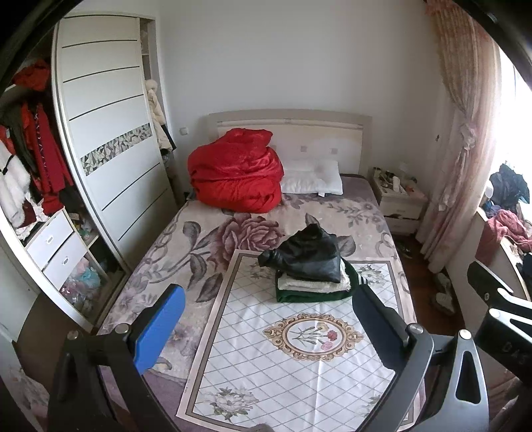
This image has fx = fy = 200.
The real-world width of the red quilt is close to 0.73 meters.
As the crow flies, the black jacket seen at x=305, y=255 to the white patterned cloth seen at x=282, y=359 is 0.44 meters.
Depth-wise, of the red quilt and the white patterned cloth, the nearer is the white patterned cloth.
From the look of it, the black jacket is 0.84 meters from the camera.
